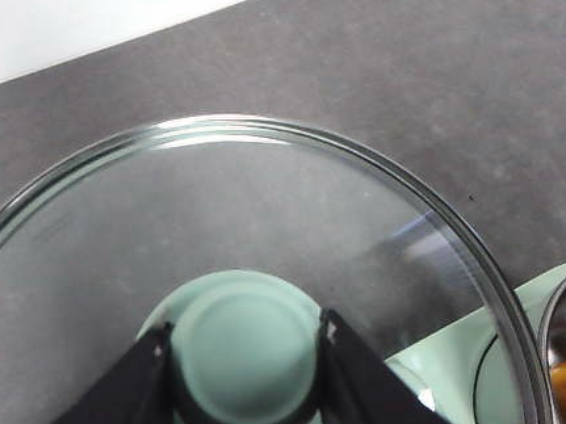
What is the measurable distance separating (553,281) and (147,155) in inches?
15.30

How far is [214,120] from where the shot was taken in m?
0.175

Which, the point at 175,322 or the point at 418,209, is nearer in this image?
the point at 175,322

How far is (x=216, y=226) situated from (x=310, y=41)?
226 millimetres

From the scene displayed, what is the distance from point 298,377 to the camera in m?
0.107

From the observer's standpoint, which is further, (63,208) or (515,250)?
(515,250)

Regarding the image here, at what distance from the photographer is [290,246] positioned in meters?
0.472

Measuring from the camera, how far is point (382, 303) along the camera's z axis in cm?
45.8

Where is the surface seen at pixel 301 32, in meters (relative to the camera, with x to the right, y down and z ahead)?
(0.018, -0.179, 0.589)

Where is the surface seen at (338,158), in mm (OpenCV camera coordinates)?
(17, -16, 180)

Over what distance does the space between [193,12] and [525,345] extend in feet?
1.638

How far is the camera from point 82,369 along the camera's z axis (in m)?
0.415

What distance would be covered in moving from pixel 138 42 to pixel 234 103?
0.386 feet

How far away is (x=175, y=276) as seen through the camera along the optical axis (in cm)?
45.2

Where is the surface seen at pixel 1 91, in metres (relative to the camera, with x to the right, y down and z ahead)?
(-0.253, -0.109, 0.522)

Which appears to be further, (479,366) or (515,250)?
(515,250)

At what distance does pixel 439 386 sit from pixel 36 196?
0.976 ft

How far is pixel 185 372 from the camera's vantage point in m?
0.105

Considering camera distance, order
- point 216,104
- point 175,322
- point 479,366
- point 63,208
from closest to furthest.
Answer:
point 175,322 < point 63,208 < point 479,366 < point 216,104

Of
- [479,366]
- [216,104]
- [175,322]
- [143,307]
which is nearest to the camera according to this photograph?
[175,322]

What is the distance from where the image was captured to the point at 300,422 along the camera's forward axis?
0.105m

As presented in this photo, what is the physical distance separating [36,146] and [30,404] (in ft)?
0.705

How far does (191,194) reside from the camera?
18.56 inches
